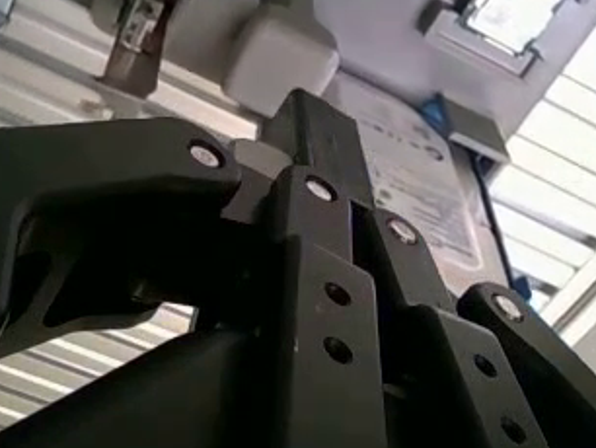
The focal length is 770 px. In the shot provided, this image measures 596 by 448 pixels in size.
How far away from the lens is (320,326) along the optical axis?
3.34 inches

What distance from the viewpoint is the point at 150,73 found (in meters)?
0.270

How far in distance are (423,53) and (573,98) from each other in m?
0.084

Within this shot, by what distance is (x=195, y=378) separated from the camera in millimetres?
80

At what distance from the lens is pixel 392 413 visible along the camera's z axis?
0.092m

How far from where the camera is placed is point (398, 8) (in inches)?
13.98

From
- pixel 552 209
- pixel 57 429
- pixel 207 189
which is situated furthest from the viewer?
pixel 552 209

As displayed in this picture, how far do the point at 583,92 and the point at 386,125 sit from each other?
0.114 meters

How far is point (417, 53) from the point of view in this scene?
1.207 feet

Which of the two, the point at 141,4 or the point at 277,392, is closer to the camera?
the point at 277,392

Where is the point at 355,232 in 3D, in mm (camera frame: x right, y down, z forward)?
(9, 1, 122)

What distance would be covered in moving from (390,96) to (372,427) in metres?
0.312

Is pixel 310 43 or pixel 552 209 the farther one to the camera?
pixel 552 209

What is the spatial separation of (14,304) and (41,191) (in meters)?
0.015

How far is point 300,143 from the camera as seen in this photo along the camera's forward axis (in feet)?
0.456

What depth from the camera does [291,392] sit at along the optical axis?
2.88 inches

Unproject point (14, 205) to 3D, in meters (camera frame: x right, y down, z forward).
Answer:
(-0.030, -0.002, 0.082)

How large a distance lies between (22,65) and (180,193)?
12.22 inches

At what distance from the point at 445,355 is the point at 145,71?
20.3 centimetres

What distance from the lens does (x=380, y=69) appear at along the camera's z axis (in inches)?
14.67

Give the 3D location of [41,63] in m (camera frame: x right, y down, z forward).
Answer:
(-0.129, -0.081, 0.378)

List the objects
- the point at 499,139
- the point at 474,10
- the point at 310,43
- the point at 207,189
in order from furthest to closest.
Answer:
the point at 499,139
the point at 474,10
the point at 310,43
the point at 207,189

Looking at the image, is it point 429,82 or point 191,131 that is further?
point 429,82
